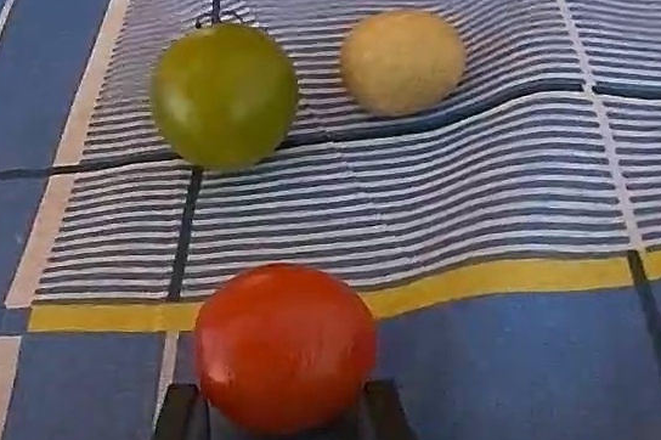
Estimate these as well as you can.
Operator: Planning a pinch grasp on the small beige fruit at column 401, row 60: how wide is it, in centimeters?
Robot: Around 2.8cm across.
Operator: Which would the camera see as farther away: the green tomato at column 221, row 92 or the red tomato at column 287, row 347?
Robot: The more distant is the green tomato.
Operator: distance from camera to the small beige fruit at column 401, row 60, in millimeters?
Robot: The small beige fruit at column 401, row 60 sits about 162mm away.
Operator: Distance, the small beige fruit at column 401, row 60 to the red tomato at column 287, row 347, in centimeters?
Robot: It comes to 7.6cm.
